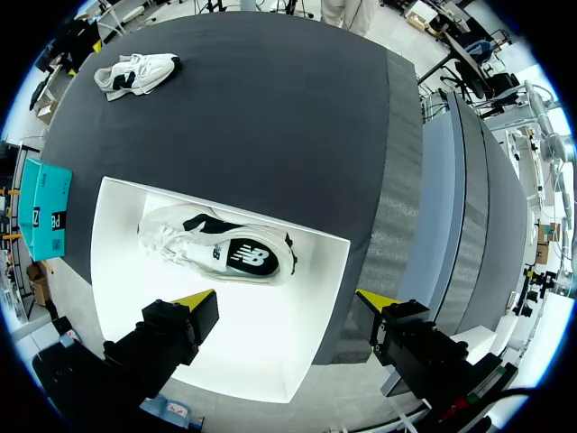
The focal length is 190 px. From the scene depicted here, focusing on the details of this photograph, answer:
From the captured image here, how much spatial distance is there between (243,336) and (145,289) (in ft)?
0.803

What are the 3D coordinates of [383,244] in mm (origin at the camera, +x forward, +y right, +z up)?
(376, 211, -52)

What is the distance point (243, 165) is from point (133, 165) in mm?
271

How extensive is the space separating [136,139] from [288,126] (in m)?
0.364

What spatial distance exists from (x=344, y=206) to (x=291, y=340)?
0.955 feet

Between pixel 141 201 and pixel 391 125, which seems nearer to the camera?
pixel 141 201

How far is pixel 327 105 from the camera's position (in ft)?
1.176

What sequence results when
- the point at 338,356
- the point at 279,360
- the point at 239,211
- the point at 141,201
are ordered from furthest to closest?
the point at 338,356, the point at 279,360, the point at 141,201, the point at 239,211

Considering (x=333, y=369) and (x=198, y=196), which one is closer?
(x=198, y=196)

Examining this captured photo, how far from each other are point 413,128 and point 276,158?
1.260ft

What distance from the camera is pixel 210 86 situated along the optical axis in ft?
1.088

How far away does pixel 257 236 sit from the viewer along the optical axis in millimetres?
268

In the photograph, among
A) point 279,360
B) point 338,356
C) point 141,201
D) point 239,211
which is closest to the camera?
point 239,211

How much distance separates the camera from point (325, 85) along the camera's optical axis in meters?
0.358

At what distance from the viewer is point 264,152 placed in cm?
34.8

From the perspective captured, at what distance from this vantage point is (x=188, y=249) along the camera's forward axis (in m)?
0.255

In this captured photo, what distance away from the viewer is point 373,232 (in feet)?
1.221

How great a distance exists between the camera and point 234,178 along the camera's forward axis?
1.125ft

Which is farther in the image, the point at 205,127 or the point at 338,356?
the point at 338,356

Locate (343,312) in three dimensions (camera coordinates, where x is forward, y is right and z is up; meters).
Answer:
(0.368, 0.122, -0.199)

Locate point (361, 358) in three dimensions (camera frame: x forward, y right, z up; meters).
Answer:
(0.380, 0.199, -0.364)

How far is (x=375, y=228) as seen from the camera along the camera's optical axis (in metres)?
0.373

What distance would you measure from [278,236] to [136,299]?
1.244 ft
